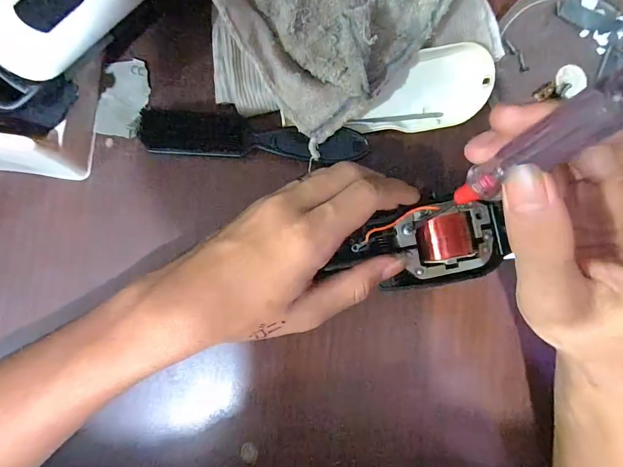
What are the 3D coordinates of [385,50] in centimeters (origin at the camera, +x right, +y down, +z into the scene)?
(4.5, -11.1, 22.0)

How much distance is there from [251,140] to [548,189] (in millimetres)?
166

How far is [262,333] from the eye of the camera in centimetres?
19.2

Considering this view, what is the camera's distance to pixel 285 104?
21.0 cm

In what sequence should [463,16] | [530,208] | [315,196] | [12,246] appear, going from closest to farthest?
[530,208] < [315,196] < [12,246] < [463,16]

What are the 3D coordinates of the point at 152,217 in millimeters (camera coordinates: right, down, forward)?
(-100, -10, 228)

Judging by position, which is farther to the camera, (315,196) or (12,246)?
(12,246)

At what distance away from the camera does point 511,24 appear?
269mm

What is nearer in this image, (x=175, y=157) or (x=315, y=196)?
(x=315, y=196)

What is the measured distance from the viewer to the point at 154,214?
0.749 ft

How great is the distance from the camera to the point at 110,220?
22.3 centimetres

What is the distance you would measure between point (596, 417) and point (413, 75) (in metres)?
0.220

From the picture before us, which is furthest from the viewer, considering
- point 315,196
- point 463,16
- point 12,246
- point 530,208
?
point 463,16

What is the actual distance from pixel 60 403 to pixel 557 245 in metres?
0.221

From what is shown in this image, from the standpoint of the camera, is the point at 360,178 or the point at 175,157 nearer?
the point at 360,178

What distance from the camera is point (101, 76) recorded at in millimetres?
226

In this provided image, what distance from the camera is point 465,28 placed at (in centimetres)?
24.0

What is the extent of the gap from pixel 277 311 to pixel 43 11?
174 mm

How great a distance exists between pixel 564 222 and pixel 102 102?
0.254 meters

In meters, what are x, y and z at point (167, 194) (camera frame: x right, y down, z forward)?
(-0.092, -0.025, 0.231)

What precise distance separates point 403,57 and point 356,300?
14.6cm

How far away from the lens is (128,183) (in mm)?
226

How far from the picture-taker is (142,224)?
22.7cm
